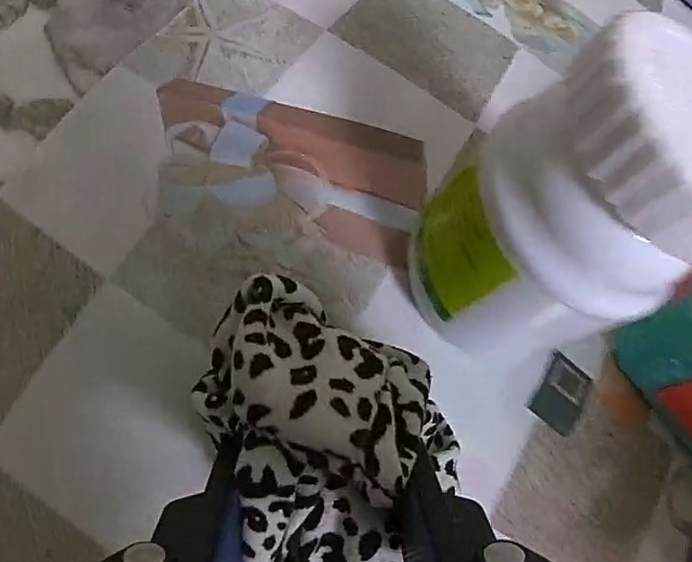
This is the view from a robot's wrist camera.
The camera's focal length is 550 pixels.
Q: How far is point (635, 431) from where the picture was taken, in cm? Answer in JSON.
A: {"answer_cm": 17.6}
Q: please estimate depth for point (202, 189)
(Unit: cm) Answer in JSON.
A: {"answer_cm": 16.3}
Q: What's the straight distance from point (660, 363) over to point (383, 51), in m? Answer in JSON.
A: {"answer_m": 0.152}
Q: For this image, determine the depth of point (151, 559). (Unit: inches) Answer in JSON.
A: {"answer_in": 2.8}
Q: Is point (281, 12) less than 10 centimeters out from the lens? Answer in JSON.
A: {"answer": false}
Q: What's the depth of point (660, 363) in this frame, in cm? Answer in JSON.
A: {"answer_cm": 16.1}
